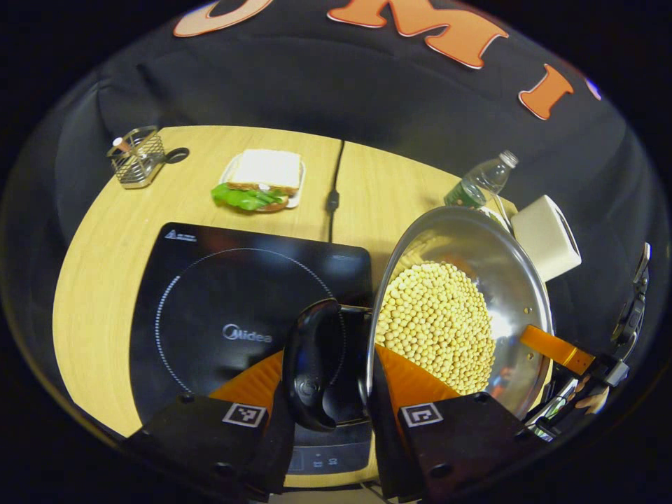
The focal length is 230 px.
[request] Let me know the depth of the point at 236,407. Reply in plain English.
[reply] I'd estimate 5.9 cm.
[request] What's the distance to the point at 466,169 from the camera position? Reply in plain English.
[reply] It's roughly 51.0 cm from the lens.
[request] Please tell me whether the point at 211,215 or the point at 507,145 is farther from the camera. Reply in plain English.
[reply] It's the point at 507,145.
[request] Of the point at 386,141 and the point at 362,150, which is a longer way from the camera? Reply in plain English.
[reply] The point at 386,141 is the more distant one.
[request] Estimate depth: the point at 479,234. Reply in plain English.
[reply] Its depth is about 19.3 cm.
